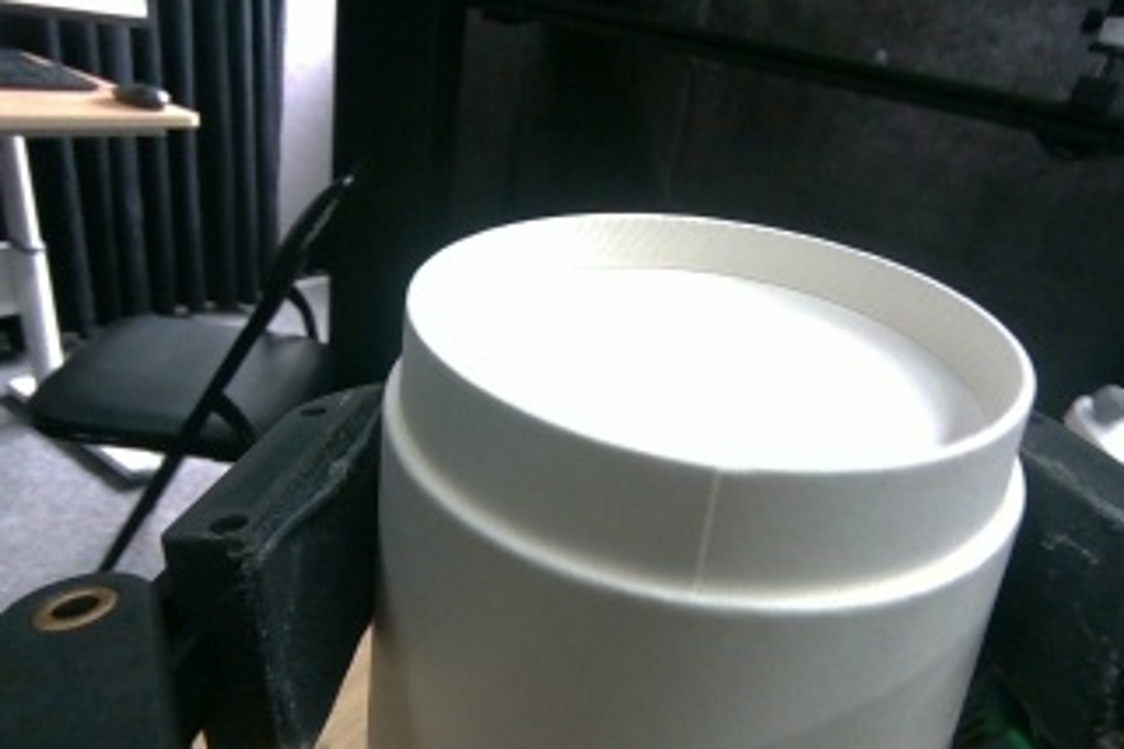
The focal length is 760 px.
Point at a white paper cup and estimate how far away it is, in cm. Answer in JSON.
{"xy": [628, 628], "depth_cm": 6.0}
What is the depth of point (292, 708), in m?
0.07
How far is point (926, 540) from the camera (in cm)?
6.3
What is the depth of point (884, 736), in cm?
6.8
